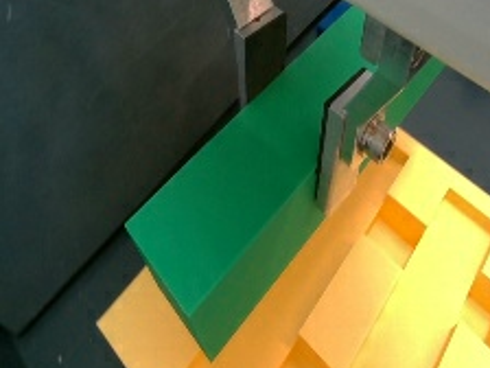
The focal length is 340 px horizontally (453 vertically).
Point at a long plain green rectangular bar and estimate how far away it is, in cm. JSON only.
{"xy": [228, 224], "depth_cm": 11.6}
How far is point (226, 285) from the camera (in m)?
0.115
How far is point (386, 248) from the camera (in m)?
0.257
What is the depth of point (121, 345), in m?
0.208
